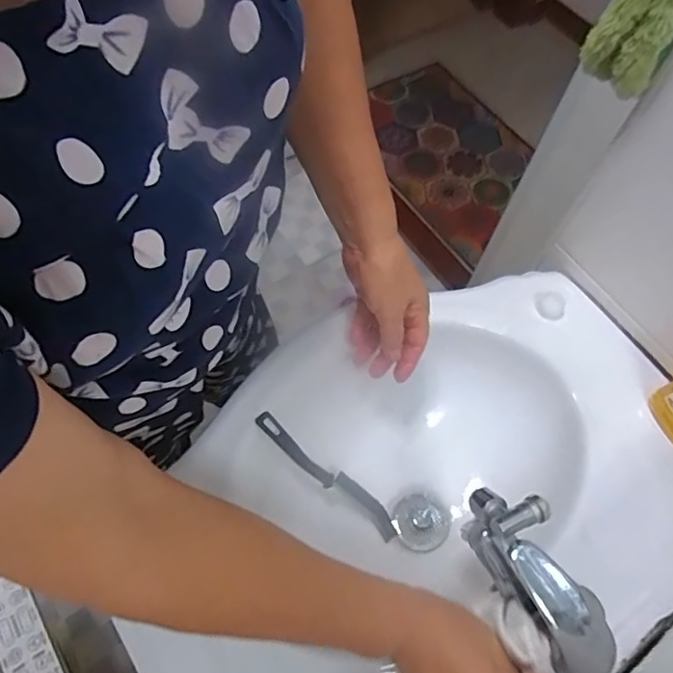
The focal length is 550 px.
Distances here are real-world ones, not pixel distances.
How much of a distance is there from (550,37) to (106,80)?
88.20 inches

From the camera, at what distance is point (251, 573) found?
332 millimetres

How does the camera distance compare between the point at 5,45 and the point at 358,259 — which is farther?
the point at 358,259

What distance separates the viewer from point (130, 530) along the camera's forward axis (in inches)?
10.91

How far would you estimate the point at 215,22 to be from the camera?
259 mm

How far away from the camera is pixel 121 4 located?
234mm

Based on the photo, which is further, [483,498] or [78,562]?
[483,498]

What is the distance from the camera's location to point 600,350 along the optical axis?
614 mm

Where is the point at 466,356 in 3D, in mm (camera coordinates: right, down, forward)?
(150, 23, 634)

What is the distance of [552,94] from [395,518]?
6.236ft

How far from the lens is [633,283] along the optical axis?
592 millimetres

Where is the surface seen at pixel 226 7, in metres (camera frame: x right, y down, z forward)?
(-0.052, -0.156, 0.259)

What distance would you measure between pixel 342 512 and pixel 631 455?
306 mm

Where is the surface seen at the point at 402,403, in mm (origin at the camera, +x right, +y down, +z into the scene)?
(79, 80, 656)

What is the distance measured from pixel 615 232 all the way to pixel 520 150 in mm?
1330

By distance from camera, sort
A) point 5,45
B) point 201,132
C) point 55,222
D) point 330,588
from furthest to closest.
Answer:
1. point 330,588
2. point 201,132
3. point 55,222
4. point 5,45

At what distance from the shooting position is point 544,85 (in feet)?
6.656

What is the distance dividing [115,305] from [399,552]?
457 millimetres

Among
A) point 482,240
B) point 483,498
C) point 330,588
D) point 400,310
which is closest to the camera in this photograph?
point 330,588

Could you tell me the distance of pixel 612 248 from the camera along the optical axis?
59.5 centimetres

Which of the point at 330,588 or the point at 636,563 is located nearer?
the point at 330,588

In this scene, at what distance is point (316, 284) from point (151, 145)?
128.5 centimetres

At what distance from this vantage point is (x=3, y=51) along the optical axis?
198 mm
